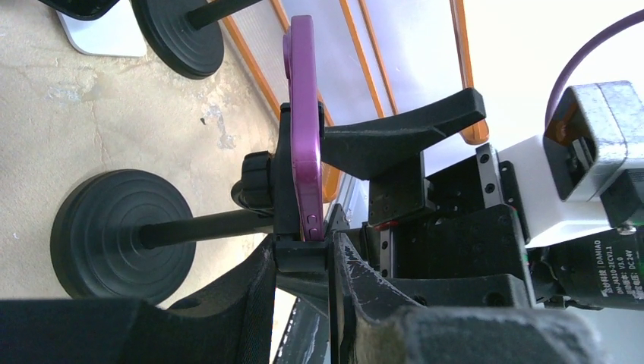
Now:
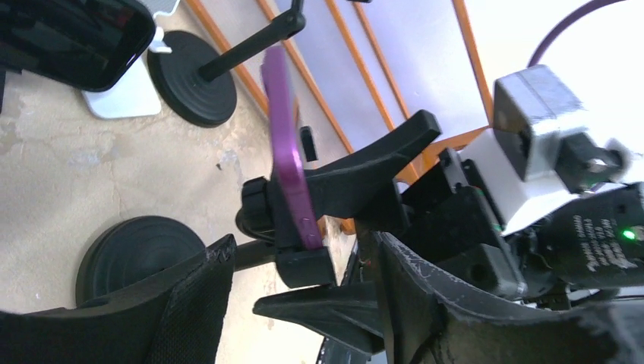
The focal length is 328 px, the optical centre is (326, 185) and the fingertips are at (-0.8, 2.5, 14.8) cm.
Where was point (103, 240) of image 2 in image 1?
[86, 184]
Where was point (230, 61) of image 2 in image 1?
[219, 11]
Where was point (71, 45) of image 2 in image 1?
out of view
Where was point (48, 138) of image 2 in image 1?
[22, 66]
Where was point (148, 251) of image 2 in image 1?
[131, 206]
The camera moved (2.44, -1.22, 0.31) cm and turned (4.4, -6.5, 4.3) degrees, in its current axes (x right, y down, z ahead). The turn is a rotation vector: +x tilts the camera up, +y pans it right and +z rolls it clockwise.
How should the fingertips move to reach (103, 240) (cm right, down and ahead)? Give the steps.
In image 1: (86, 184)
Lens distortion: small
Corrected for the turn = (86, 184) rotated by (-4.4, 6.5, -4.3) degrees = (139, 224)
Parallax in x = 139 - 103 = 36 px
Pixels from centre = 139 - 326 = -187 px
Depth = (focal length · move right - pixels from centre · move ahead) / parallax = (328 · 2.44 - (-187) · 0.31) / 36 = (800.32 - (-57.97)) / 36 = 858.29 / 36 = 23.8 cm
Right of the camera ≈ -16.4 cm
Down from the camera ≈ 4.1 cm
Offset = (right, down, depth) - fingertips = (-16.4, 4.1, 23.8) - (-0.8, 2.5, 14.8) = (-15.6, 1.6, 9.0) cm
If I closed now, would that point be between the fingertips? no
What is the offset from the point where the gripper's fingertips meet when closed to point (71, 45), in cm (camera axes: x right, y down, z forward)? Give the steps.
In image 1: out of view, so can't triangulate
Depth by eye ≈ 19.8 cm
Right of the camera ≈ -15.7 cm
Down from the camera ≈ -8.6 cm
Offset = (right, down, depth) - fingertips = (-15.7, -8.6, 19.8) - (-0.8, 2.5, 14.8) = (-14.9, -11.1, 5.0) cm
If I closed now, would that point be between the fingertips? no
